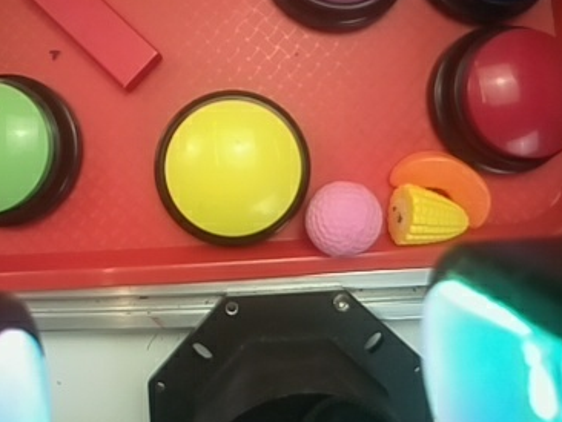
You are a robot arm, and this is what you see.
Q: Compared with the tray at <235, 257>, is the red block at <86, 22> down or up in the picture?
A. up B. down
A: A
Q: Find the red block at <86, 22> in the image. Is the yellow button at <232, 168> to the right or left of it?
A. left B. right
A: B
Q: Given the location of the yellow button at <232, 168>, what camera-frame translation (left/right, up/down, forward/back) would bring the orange slice at <444, 180> to it?
A. right: 12.1 cm, up: 0.8 cm and back: 2.2 cm B. left: 12.1 cm, up: 0.8 cm and back: 2.2 cm
A: B
Q: To bring the yellow button at <232, 168> to the pink ball at <344, 217>, is the motion to the right or to the left in the image?
A. right B. left
A: A
Q: In the image, should the red block at <86, 22> move up or down to reach the toy corn at <426, 214>?
A. up B. down
A: B
